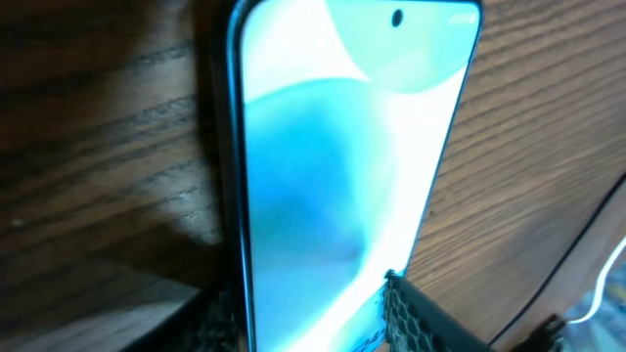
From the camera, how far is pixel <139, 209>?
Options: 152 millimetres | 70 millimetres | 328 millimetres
70 millimetres

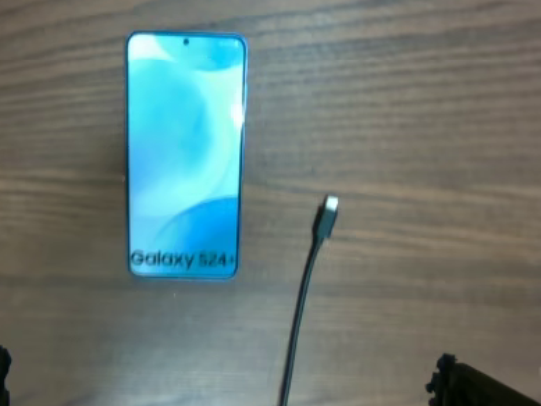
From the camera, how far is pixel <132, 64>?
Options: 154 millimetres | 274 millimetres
274 millimetres

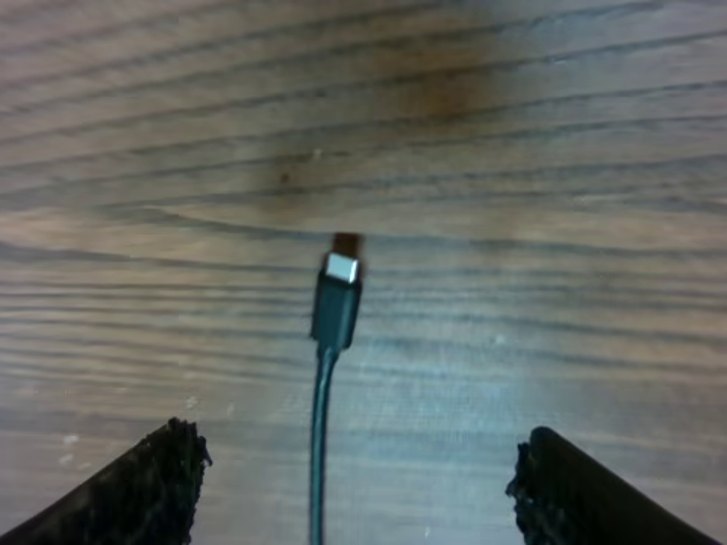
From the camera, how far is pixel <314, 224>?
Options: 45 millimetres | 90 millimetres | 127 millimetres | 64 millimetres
127 millimetres

